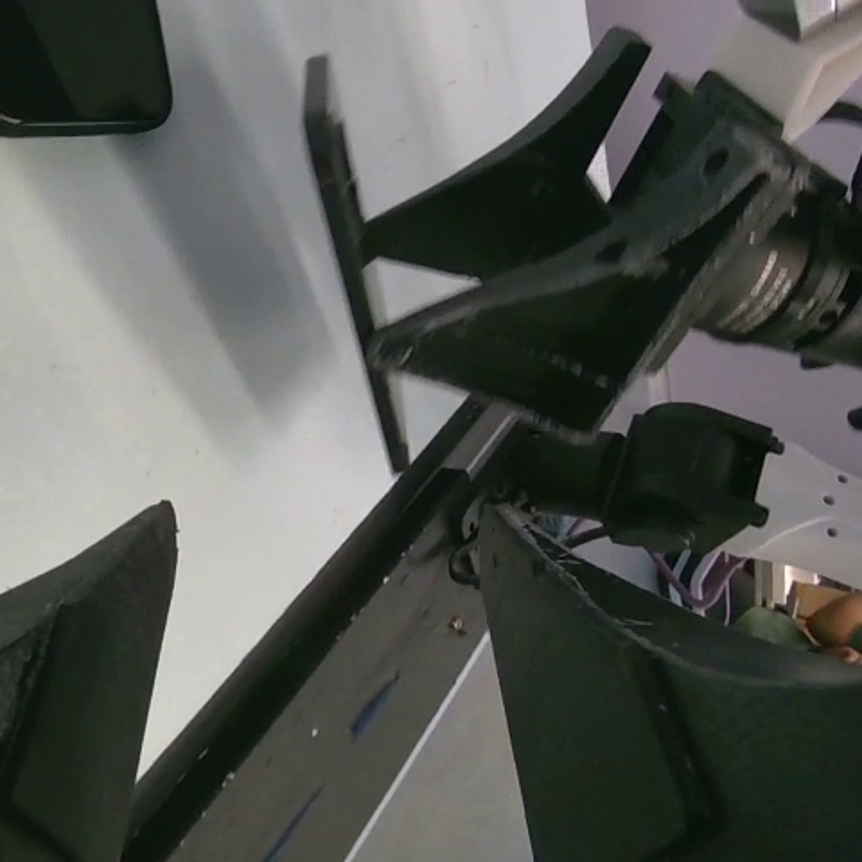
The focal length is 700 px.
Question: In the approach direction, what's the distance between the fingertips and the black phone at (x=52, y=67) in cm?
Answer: The fingertips would draw level with the black phone at (x=52, y=67) after a forward move of 15.1cm.

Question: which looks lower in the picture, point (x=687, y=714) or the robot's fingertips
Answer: Point (x=687, y=714) is lower in the picture.

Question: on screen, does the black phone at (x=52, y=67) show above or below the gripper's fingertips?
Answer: The black phone at (x=52, y=67) appears above the gripper's fingertips in the image.

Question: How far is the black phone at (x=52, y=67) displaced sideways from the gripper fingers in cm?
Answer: For the fingers to line up with the black phone at (x=52, y=67), the hand should shift 8.7cm to the left.

